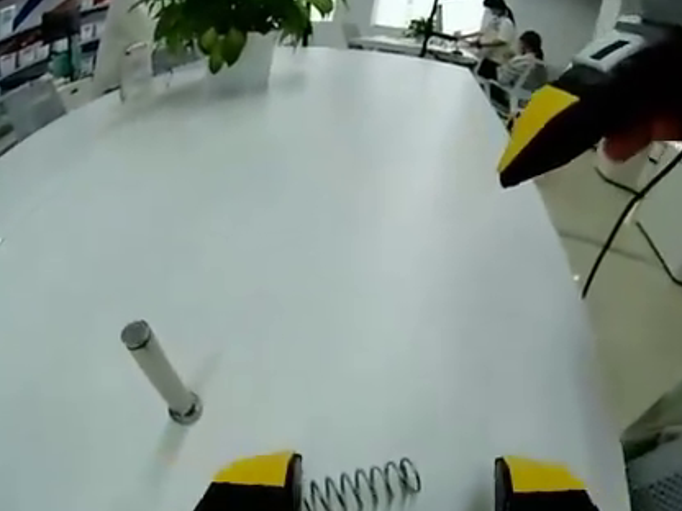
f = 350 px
<question>Depth to the spring at 361,487, please. A rough figure will do. Tell me briefly.</question>
<answer>About 115 mm from the camera.</answer>
<question>Compared with pixel 207,418, is pixel 454,308 closer to the camera? (Y/N)</question>
<answer>N</answer>
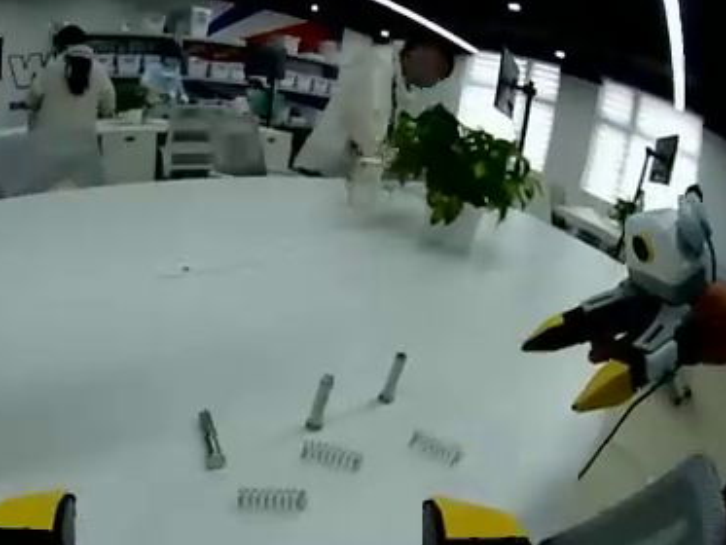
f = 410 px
<question>Depth to the potted plant at 462,170, please. A rough figure will do. Tell me briefly.</question>
<answer>About 905 mm from the camera.</answer>
<question>Compared with pixel 160,6, is the springs at 329,452 closer to the camera? (Y/N)</question>
<answer>Y</answer>
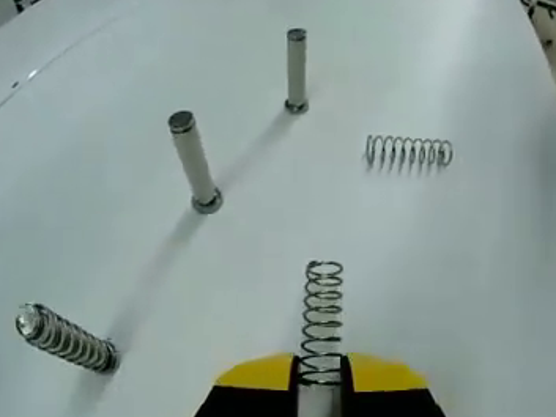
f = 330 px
<question>Depth to the spring at 322,310, please. A rough figure will do. Tell me briefly.</question>
<answer>About 141 mm from the camera.</answer>
<question>Compared with pixel 203,293, is pixel 259,109 closer to the camera? (Y/N)</question>
<answer>N</answer>
